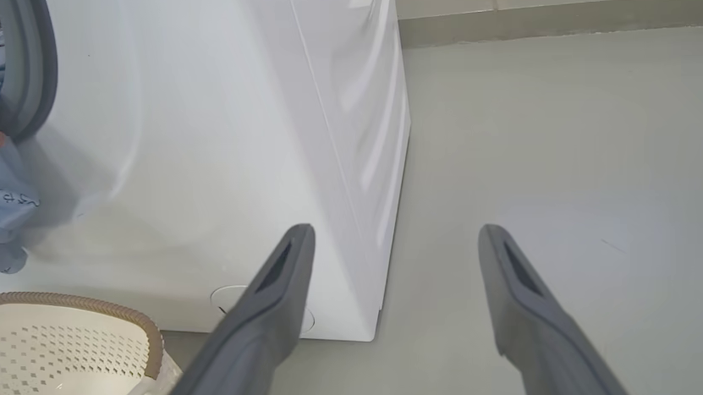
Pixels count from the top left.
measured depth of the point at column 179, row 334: 537 mm.
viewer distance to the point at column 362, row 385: 444 mm.
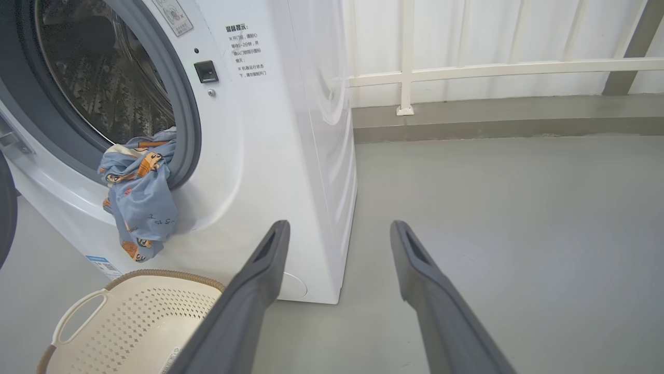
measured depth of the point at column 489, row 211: 664 mm.
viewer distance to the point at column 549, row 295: 469 mm.
